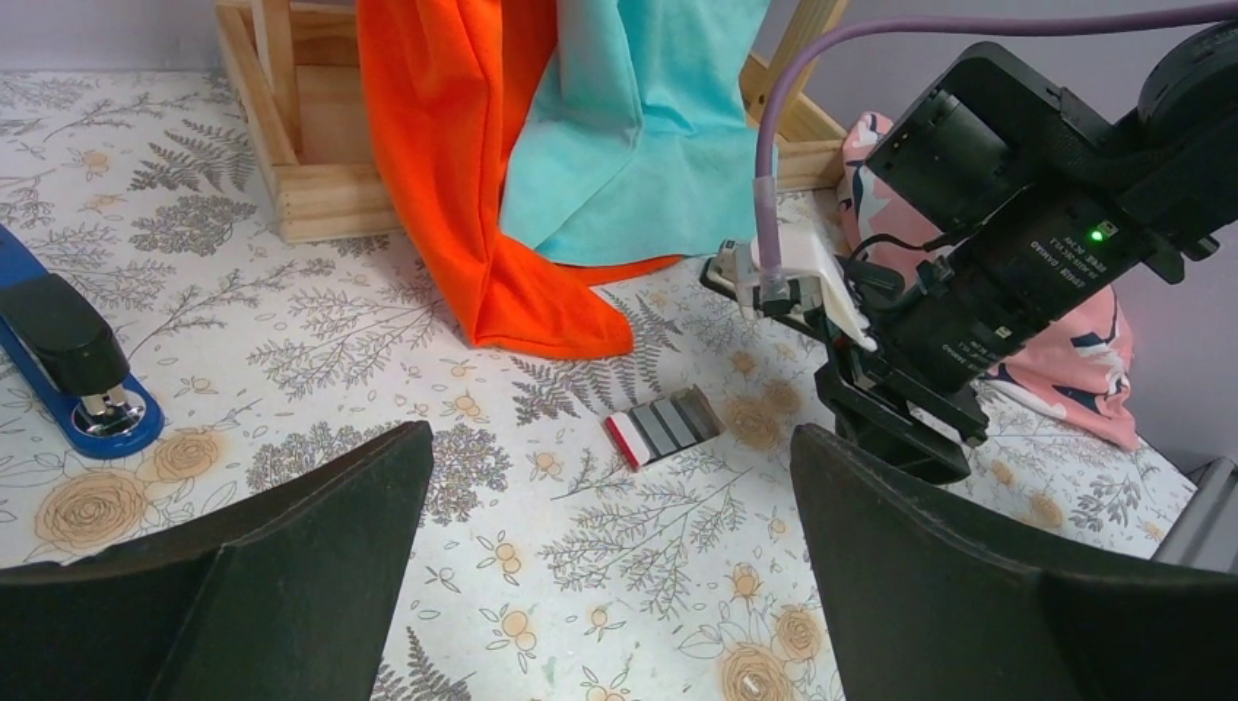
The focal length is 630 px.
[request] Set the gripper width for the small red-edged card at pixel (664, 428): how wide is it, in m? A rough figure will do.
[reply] My estimate is 0.04 meters.
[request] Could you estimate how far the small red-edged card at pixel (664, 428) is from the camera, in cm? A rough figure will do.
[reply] 40 centimeters.
